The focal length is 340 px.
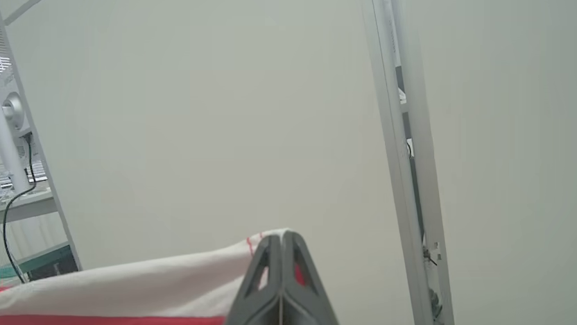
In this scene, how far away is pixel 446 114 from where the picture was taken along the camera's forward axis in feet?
1.954

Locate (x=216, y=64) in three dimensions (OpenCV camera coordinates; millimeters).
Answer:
(-153, -203, 760)

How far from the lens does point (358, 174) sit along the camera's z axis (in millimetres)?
659

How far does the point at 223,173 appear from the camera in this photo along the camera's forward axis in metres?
0.782

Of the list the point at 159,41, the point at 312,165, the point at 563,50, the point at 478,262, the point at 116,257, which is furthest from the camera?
the point at 116,257

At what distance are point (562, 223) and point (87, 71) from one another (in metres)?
1.070

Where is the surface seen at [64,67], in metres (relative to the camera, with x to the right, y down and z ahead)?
(-0.603, -0.253, 0.940)

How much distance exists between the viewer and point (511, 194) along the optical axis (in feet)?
1.833

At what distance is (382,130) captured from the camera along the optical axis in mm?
637

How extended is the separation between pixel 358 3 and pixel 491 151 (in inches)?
13.27

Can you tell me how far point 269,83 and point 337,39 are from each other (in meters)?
0.153

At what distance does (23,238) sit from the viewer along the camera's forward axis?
2.409 m

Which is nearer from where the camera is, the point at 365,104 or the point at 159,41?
the point at 365,104

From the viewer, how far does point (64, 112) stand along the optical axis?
0.958 metres

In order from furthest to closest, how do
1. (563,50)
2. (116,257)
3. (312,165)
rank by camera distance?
(116,257) → (312,165) → (563,50)

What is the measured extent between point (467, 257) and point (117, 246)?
877 millimetres

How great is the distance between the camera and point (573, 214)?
522 mm

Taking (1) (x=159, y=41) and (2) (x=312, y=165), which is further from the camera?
(1) (x=159, y=41)

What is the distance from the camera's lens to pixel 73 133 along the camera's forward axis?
3.122ft

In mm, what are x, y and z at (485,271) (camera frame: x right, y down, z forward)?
(344, 189, 582)

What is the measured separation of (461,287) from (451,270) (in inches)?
1.37

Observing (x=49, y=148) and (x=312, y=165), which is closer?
(x=312, y=165)

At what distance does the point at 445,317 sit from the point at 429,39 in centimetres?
49.4
